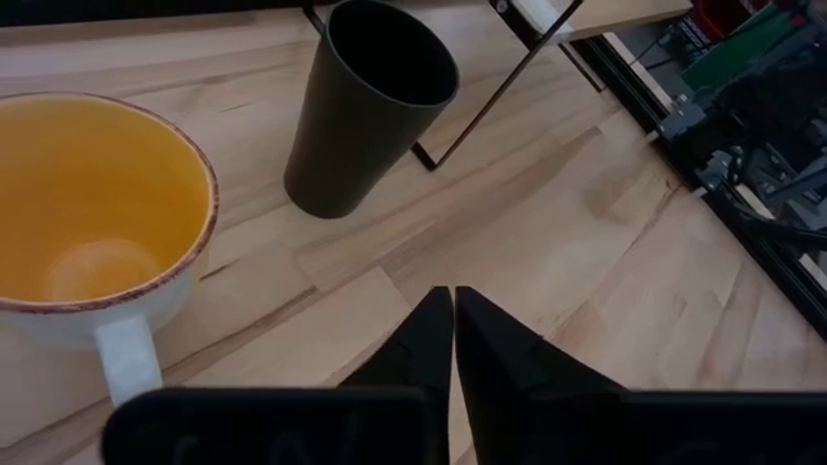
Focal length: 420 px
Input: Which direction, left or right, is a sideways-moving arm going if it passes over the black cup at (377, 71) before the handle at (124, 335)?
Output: Left.
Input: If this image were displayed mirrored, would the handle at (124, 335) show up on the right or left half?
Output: Right.
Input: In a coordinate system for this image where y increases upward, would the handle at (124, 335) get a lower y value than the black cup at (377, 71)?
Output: Yes.
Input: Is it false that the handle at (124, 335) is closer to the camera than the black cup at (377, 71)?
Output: No.
